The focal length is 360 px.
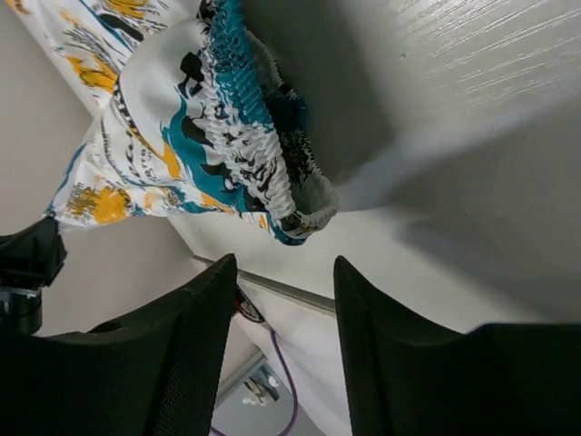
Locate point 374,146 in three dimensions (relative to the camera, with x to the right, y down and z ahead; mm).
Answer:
(27, -24, 126)

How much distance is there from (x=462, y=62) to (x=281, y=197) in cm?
6.5

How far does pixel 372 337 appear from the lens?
0.226 feet

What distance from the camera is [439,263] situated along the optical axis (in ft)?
0.453

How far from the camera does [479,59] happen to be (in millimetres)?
80

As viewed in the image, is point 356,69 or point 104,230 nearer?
point 356,69

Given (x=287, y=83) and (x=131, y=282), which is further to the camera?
(x=131, y=282)

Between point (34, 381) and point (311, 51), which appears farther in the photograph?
point (311, 51)

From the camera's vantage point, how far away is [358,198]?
0.154 meters

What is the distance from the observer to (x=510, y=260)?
109mm

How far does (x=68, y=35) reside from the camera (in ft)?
1.047

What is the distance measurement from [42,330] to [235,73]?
0.850 meters

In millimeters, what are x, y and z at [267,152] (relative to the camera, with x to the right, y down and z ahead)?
(-10, -20, 115)

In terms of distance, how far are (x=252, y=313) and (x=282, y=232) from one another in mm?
466

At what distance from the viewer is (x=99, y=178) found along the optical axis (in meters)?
0.369

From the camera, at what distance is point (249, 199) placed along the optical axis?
0.422ft

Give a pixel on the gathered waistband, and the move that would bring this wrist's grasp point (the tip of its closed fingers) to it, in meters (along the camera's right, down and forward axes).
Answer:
[259,163], offset (-0.007, -0.036, -0.032)

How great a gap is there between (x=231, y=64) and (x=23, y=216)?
0.824 meters
